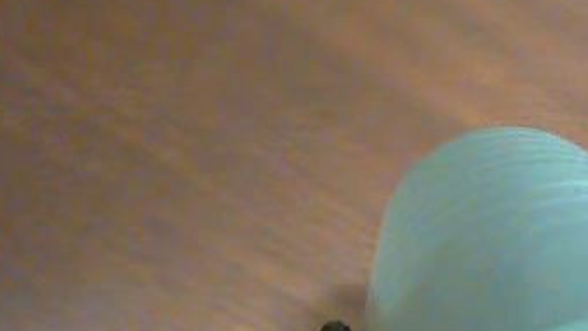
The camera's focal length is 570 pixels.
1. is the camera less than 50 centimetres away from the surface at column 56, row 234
yes
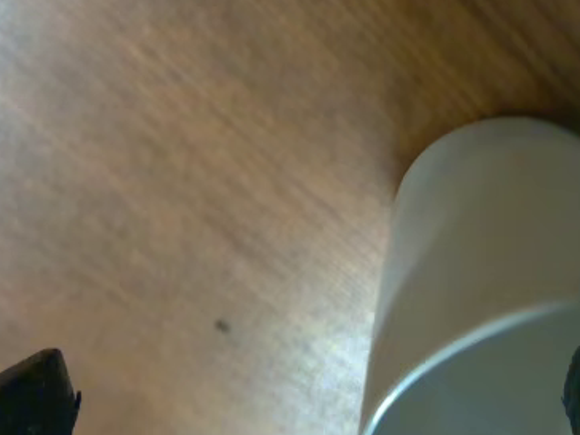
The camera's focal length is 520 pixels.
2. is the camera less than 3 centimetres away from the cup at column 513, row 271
no
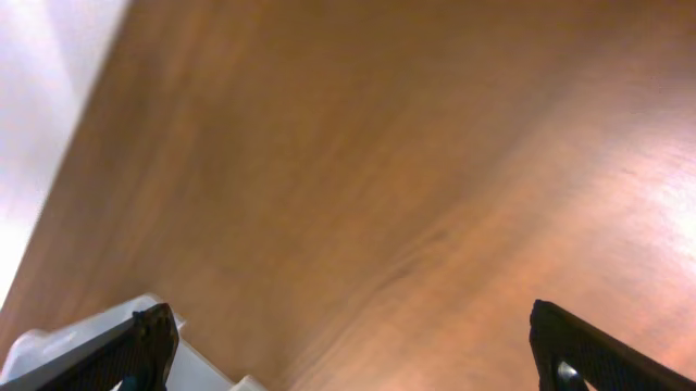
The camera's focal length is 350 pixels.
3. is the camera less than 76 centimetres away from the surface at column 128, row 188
yes
